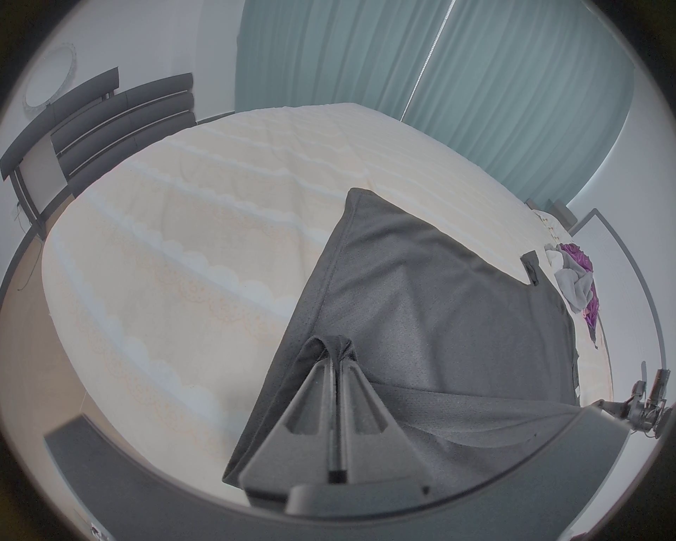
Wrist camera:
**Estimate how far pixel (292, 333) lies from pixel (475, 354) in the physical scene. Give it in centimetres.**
around 16.5 centimetres

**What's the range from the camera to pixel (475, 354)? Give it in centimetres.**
around 13.7 centimetres

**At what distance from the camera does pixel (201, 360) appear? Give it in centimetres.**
around 8.7 centimetres

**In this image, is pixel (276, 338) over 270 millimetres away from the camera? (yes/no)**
no

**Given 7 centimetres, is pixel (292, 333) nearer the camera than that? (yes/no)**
no

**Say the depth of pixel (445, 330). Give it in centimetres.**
around 14.3 centimetres

